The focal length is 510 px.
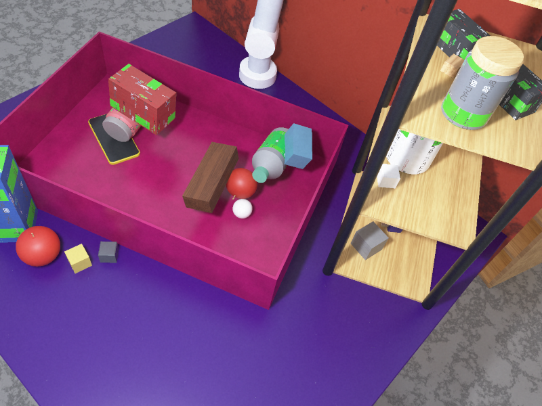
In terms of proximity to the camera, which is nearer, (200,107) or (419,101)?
(419,101)

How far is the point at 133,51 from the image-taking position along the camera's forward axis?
1.142 meters

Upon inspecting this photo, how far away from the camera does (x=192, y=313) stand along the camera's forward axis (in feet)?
2.979

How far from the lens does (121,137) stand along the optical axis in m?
1.086

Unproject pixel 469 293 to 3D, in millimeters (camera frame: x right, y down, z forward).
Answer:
(787, 359, 2015)

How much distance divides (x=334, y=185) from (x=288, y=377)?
43.6cm

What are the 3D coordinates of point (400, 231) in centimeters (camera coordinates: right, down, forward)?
(26.8, 5.9, 104.6)

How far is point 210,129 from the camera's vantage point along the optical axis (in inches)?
45.96

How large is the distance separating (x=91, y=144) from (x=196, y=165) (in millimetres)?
233

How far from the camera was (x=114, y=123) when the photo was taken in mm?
1051

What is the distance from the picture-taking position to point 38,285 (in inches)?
35.63

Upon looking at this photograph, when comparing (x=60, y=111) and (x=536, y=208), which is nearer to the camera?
(x=536, y=208)

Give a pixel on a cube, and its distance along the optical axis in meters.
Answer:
[108, 252], 0.927 meters

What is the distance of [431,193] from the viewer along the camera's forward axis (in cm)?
86.4

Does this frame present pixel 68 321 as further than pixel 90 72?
No

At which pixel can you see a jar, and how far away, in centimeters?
[482, 82], 60.4 centimeters

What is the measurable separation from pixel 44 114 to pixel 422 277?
84.6cm

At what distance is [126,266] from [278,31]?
650 millimetres

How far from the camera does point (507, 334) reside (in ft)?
6.331

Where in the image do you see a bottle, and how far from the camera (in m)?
(270, 157), 1.001 m
